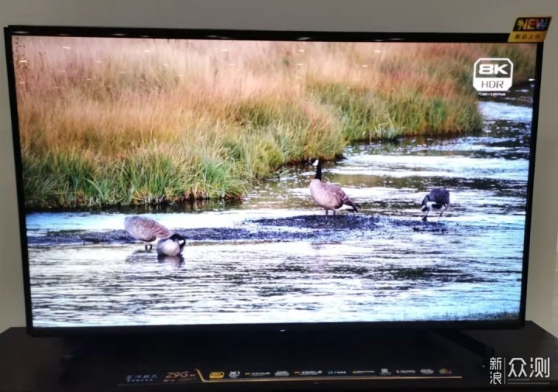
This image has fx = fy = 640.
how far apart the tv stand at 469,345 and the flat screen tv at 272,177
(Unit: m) 0.98 m
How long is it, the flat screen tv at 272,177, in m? 1.86 m
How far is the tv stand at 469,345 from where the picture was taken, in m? 2.41 m
